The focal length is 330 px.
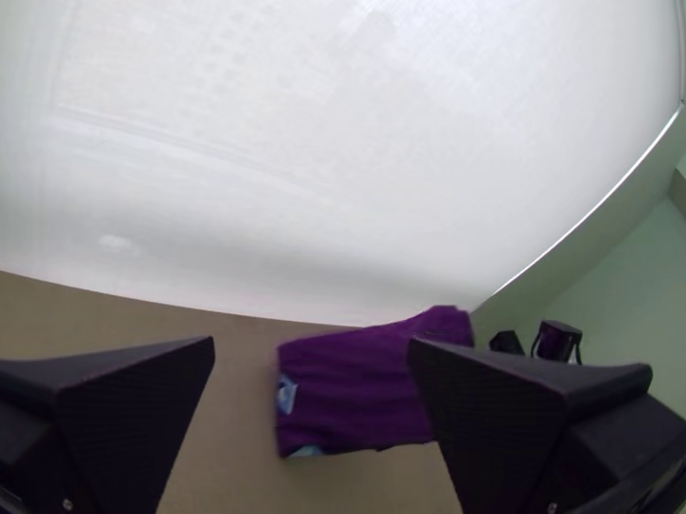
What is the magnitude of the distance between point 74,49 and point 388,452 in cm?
77.6

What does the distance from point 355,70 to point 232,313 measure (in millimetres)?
458

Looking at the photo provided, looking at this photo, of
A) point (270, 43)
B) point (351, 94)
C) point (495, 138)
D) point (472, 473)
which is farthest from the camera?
point (495, 138)

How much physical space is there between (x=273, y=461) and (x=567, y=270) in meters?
1.69

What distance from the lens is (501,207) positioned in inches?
25.87

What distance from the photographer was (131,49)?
22.0cm

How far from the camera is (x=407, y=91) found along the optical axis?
0.37m

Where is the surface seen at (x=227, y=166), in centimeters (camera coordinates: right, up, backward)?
(-13.9, 11.2, -37.3)

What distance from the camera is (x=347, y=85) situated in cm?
34.4

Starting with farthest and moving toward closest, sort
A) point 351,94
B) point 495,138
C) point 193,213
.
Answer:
1. point 495,138
2. point 193,213
3. point 351,94

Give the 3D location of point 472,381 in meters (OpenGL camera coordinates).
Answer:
(0.032, -0.030, -0.073)

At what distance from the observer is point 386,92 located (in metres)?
0.37

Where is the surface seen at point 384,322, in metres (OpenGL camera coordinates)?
(0.117, -0.181, -0.903)

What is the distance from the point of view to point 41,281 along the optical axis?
0.33m

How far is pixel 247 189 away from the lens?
1.352 feet

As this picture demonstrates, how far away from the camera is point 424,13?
0.29m

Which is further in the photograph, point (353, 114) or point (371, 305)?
point (371, 305)

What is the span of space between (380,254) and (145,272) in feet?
1.40

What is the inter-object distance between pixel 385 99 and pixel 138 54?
28.7 cm

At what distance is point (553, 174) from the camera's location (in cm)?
62.6

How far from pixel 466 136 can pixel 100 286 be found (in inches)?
24.60

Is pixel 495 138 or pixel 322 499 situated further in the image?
pixel 495 138

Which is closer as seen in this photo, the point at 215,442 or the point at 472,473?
the point at 472,473
